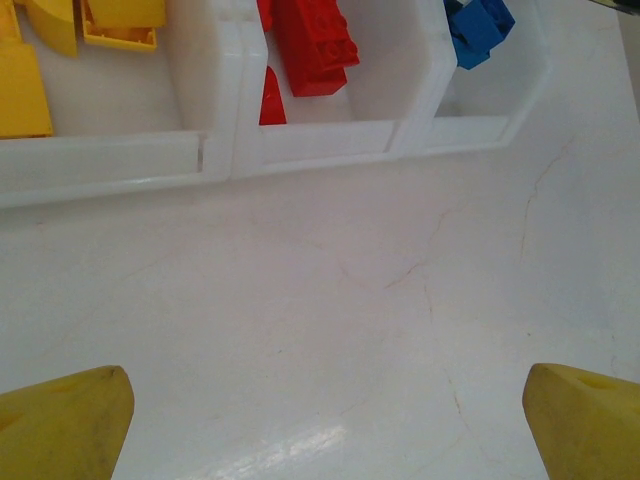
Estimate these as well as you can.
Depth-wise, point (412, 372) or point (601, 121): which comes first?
point (412, 372)

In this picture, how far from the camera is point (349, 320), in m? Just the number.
0.262

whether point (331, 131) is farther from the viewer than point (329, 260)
No

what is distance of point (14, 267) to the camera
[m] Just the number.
0.177

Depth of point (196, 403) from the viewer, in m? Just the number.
0.208

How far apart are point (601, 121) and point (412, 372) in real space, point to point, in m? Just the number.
0.419

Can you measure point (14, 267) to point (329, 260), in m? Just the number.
0.167

